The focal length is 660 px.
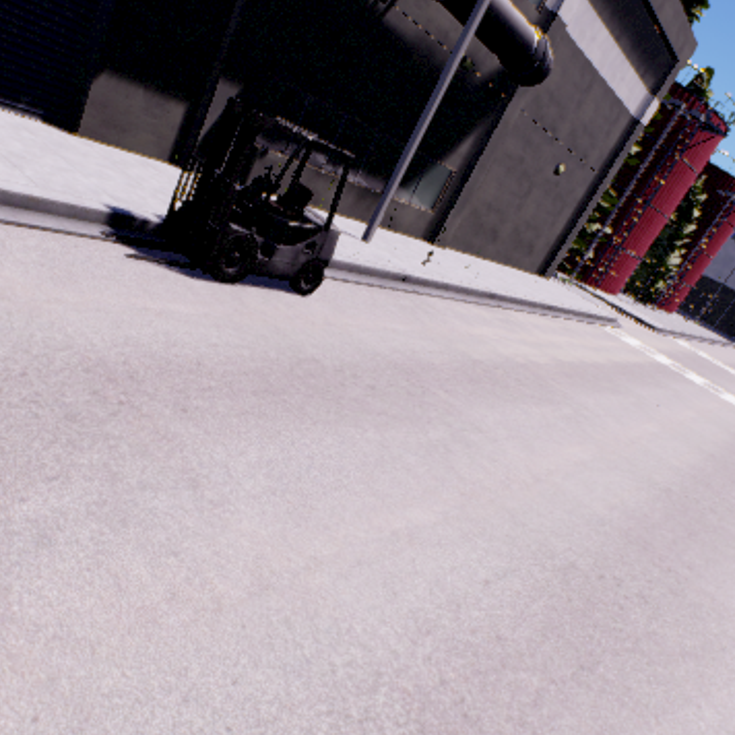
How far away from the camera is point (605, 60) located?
1002 inches

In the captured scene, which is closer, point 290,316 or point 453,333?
point 290,316

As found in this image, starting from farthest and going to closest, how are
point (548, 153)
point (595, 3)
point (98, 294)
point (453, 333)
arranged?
point (548, 153), point (595, 3), point (453, 333), point (98, 294)

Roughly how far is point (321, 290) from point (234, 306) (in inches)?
124

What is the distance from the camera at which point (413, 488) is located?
20.9ft

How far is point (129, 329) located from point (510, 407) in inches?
247

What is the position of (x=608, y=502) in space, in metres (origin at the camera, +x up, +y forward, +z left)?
(-1.79, 8.73, -3.06)

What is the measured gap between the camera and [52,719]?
263 centimetres

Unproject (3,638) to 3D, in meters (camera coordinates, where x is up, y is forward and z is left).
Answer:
(-1.27, 2.84, 1.70)

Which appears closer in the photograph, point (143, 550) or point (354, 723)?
point (354, 723)

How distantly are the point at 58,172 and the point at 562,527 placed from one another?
8198 millimetres

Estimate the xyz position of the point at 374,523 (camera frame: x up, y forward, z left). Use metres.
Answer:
(-1.31, 5.42, -0.04)

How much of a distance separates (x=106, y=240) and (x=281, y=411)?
3.87m

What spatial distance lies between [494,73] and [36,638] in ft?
69.0

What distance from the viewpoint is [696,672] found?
5821mm

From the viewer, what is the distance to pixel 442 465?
7.21 meters

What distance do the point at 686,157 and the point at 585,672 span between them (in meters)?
46.4

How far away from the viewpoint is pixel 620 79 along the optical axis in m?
27.2

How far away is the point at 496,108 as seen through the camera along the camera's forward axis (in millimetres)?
21865

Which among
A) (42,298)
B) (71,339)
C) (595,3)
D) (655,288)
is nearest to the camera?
(71,339)

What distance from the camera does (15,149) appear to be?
9.30m

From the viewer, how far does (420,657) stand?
165 inches

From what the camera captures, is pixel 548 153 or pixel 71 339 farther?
pixel 548 153
